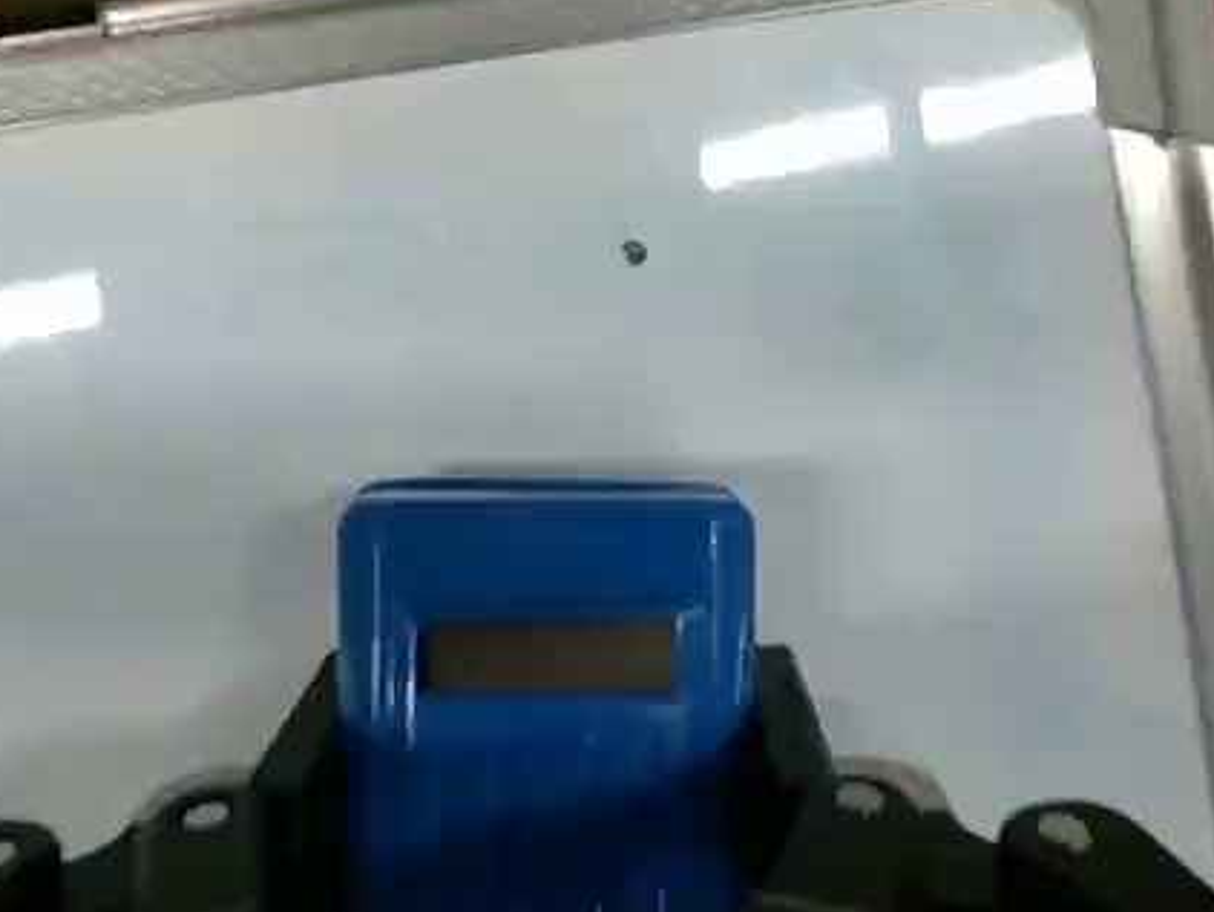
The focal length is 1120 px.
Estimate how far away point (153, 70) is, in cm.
16.4
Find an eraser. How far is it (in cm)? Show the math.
Pixel: (545, 683)
Edge pixels: (346, 729), (740, 729)
Size in the image = 740 − 346 = 394 px
True size ≈ 4.6 cm
Depth = focal length × true size ÷ size in the image = 1120 × 4.6 ÷ 394 = 13.1 cm
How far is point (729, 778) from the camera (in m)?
0.129
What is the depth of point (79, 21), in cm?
16.1
